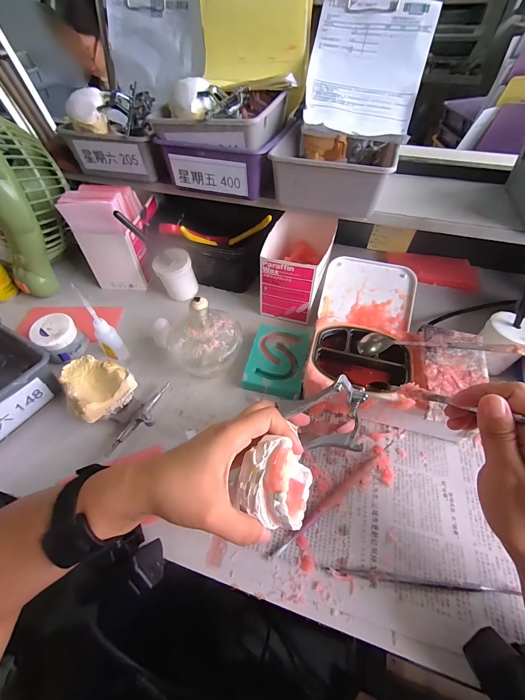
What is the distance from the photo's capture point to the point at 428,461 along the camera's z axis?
0.32 metres

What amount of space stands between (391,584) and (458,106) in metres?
1.00

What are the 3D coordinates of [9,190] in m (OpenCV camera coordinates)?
(-0.329, -0.207, 0.375)

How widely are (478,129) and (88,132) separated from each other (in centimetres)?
74.0

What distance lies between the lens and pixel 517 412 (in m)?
0.20

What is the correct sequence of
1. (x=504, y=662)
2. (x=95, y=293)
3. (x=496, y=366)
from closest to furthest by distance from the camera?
(x=504, y=662), (x=496, y=366), (x=95, y=293)

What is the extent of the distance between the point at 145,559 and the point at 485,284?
0.64 metres

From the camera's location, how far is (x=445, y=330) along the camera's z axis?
1.140ft

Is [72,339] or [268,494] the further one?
[72,339]

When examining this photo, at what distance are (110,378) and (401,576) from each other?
1.132 feet

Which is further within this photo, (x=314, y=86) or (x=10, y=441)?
(x=314, y=86)

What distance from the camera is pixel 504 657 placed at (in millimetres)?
192

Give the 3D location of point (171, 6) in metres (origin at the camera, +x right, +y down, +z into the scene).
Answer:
(-0.145, -0.548, 0.459)

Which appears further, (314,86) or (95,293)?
(95,293)

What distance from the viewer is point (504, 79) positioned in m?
0.55

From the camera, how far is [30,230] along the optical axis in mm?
410

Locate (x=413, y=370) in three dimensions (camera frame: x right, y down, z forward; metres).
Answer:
(0.172, 0.023, 0.329)

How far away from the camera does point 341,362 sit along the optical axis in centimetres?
35.6

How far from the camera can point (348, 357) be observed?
35.1 centimetres

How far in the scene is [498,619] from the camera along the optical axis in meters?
0.24

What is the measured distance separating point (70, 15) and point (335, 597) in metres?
1.84

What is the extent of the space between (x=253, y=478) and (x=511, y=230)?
0.45 m

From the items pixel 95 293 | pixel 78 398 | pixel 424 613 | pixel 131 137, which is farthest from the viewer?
pixel 95 293
